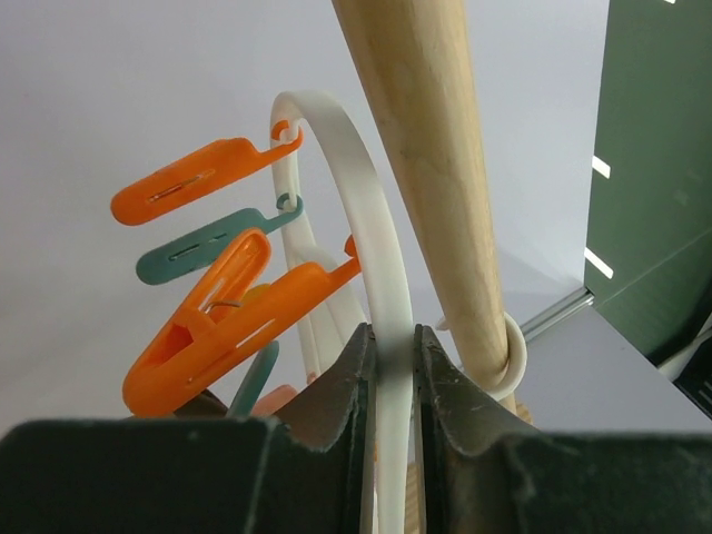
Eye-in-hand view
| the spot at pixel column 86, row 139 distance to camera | 0.407 m |
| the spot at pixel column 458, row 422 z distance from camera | 0.075 m |
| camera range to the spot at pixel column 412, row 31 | 0.101 m |
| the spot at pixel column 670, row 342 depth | 2.050 m |
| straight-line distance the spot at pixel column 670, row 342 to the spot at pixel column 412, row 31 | 2.436 m |
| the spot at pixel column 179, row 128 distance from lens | 0.435 m |
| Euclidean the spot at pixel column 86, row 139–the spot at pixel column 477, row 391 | 0.419 m |
